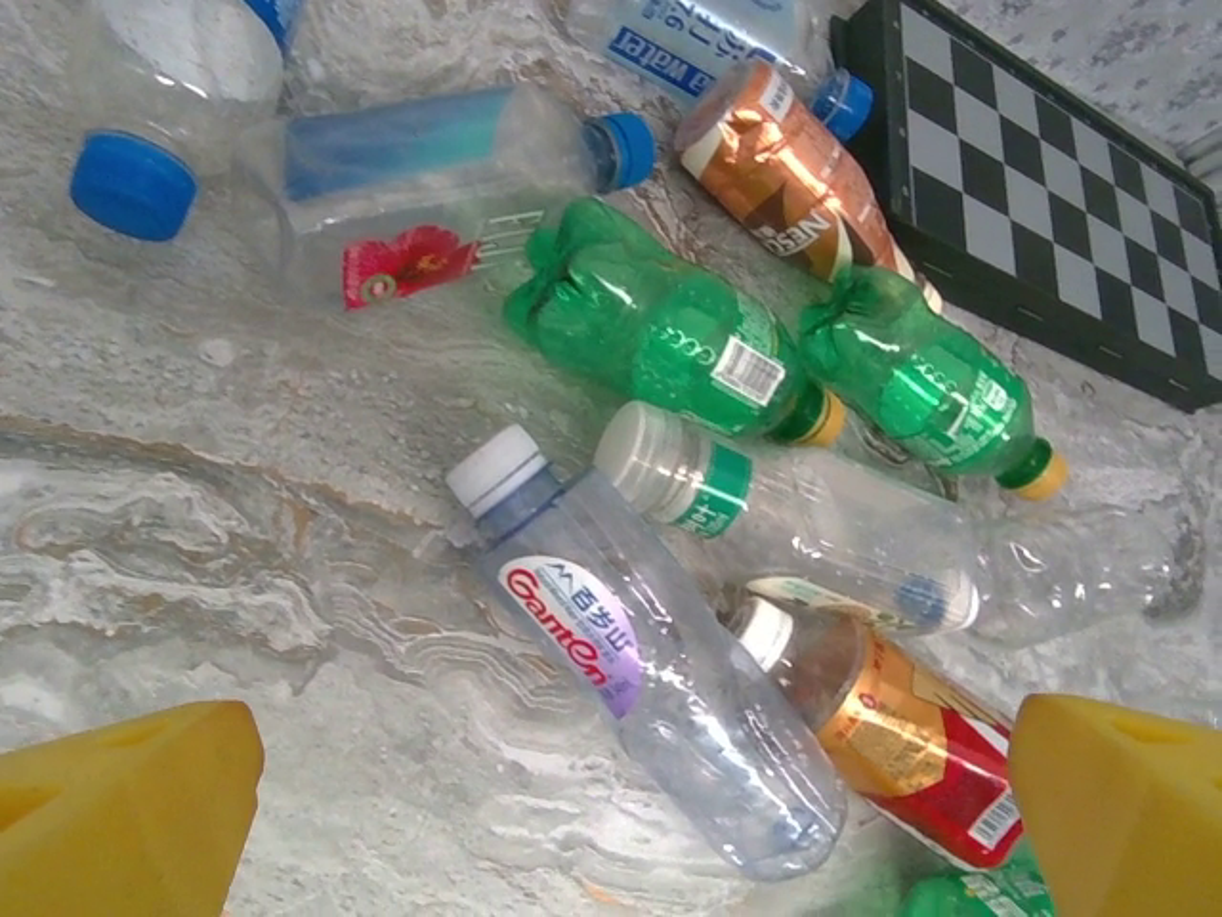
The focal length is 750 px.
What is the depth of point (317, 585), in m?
0.248
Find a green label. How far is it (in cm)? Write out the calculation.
Position in the image: (718, 501)
Edge pixels: (699, 535), (740, 455)
Size in pixels = √((740 − 699)² + (535 − 455)²) = 90 px
Actual size ≈ 3.4 cm
Distance = focal length × actual size ÷ size in pixels = 750 × 3.4 ÷ 90 = 28.3 cm
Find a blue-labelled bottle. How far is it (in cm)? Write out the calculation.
Position in the image: (569, 558)
Edge pixels: (481, 449), (822, 861)
Size in pixels = √((822 − 481)² + (861 − 449)²) = 535 px
Actual size ≈ 18.1 cm
Distance = focal length × actual size ÷ size in pixels = 750 × 18.1 ÷ 535 = 25.4 cm
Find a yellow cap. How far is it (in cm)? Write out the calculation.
Position in the image: (1054, 476)
Edge pixels: (1025, 499), (1064, 462)
Size in pixels = √((1064 − 1025)² + (499 − 462)²) = 54 px
Actual size ≈ 2.6 cm
Distance = focal length × actual size ÷ size in pixels = 750 × 2.6 ÷ 54 = 36.1 cm
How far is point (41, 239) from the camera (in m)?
0.236
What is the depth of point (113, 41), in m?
0.226
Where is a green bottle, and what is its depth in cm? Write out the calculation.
Position in the image: (617, 310)
Edge pixels: (642, 401), (721, 279)
Size in pixels = √((721 − 642)² + (401 − 279)²) = 145 px
Actual size ≈ 5.5 cm
Distance = focal length × actual size ÷ size in pixels = 750 × 5.5 ÷ 145 = 28.4 cm
